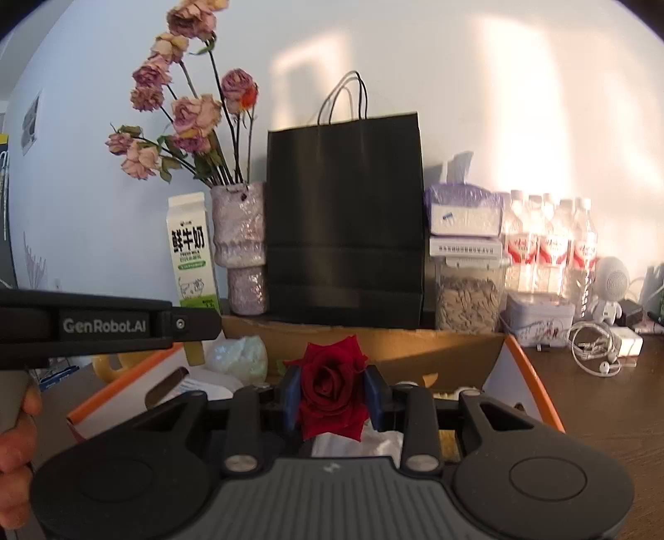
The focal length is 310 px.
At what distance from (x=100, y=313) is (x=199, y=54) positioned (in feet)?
1.31

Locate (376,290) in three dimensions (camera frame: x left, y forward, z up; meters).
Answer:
(-0.064, 0.459, 0.014)

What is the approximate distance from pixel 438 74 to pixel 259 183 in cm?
37.6

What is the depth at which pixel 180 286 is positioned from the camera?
499 mm

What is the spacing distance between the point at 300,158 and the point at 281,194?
0.07 meters

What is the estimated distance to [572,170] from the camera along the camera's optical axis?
0.39 metres

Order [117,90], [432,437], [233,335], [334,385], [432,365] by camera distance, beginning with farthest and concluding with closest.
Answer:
[117,90] > [233,335] > [432,365] > [334,385] > [432,437]

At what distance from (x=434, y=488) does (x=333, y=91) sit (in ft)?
1.88

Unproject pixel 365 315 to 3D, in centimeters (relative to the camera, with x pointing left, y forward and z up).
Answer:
(-4.9, 47.3, -2.4)

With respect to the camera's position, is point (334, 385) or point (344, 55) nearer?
point (334, 385)

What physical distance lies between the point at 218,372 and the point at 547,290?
1.646 ft

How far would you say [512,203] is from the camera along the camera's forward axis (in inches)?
17.01

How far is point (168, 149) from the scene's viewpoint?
18.88 inches

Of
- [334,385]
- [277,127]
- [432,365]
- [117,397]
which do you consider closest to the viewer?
[334,385]

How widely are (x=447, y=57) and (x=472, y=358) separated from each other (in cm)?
51.0

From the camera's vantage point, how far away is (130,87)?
0.63 meters

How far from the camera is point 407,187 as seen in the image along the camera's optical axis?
39.6 centimetres

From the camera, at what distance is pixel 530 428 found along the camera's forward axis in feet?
0.21

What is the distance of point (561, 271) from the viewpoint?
1.353 ft

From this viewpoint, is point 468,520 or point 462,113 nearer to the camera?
point 468,520

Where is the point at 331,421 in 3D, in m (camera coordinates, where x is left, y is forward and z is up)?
(0.001, 0.133, -0.055)

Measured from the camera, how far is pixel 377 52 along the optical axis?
43.3 cm
